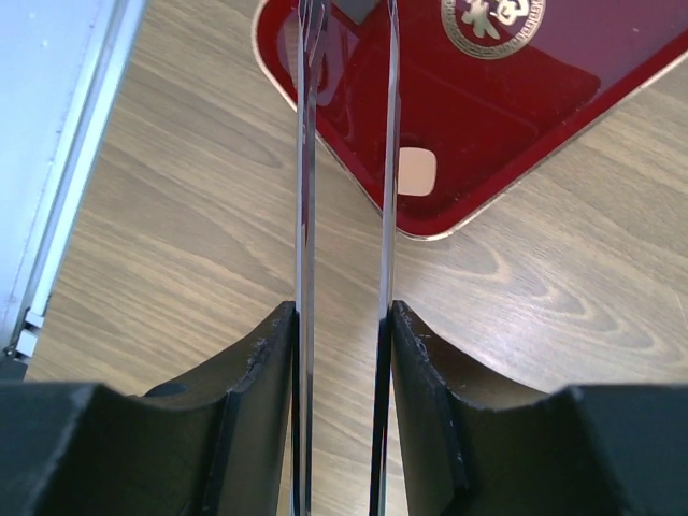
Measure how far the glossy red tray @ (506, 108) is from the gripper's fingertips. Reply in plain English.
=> roughly 0.173 metres
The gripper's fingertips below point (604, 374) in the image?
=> no
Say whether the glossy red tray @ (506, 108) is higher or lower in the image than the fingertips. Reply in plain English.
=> The glossy red tray @ (506, 108) is higher in the image.
